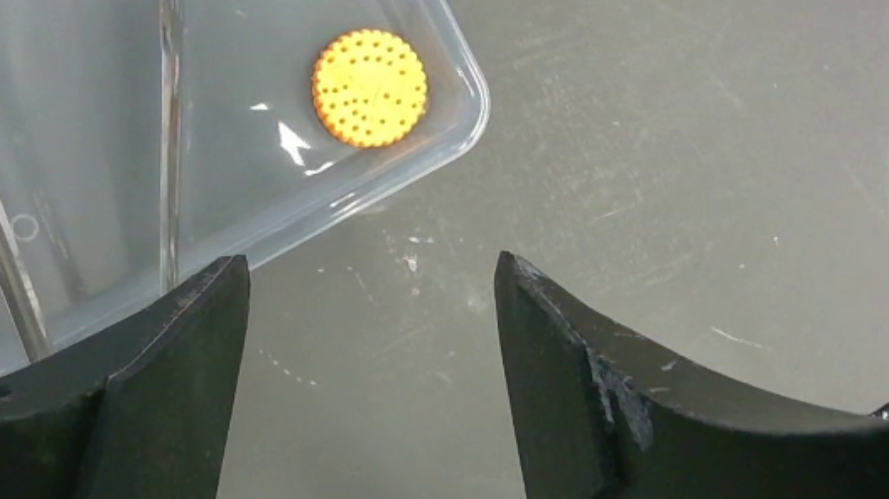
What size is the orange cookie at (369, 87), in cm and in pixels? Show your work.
Physical size ≈ 4.7 cm
Edges: (312, 95), (426, 81)
Apparent size = √((426 − 312)² + (95 − 81)²) = 115 px
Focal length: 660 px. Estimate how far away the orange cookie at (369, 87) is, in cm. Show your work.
Depth = focal length × physical size / apparent size = 660 × 4.7 / 115 = 27.0 cm
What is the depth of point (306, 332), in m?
0.28
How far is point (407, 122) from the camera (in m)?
0.27
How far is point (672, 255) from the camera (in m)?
0.30
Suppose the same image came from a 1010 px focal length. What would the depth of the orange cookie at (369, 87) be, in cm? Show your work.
Depth = focal length × physical size / apparent size = 1010 × 4.7 / 115 = 41.3 cm
